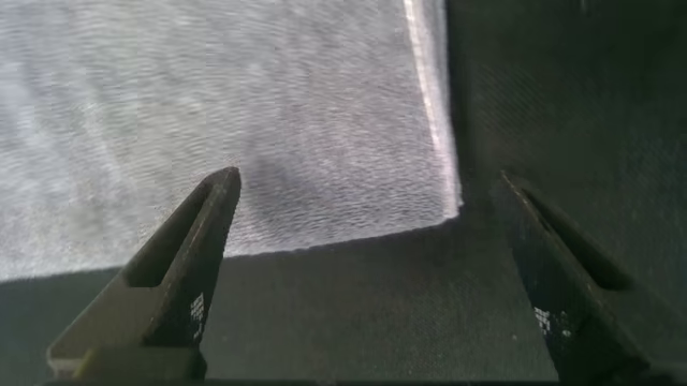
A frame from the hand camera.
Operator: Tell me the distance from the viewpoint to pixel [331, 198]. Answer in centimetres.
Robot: Pixel [331, 198] sits about 15.6 cm away.
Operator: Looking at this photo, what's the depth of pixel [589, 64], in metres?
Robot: The camera is 0.128 m from pixel [589, 64].
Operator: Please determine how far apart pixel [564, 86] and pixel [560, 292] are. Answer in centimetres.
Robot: Just about 8.6 cm.
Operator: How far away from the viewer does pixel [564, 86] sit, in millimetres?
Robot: The depth is 132 mm.
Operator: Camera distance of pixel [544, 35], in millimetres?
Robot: Approximately 126 mm.
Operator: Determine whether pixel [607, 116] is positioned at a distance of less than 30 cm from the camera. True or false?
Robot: True
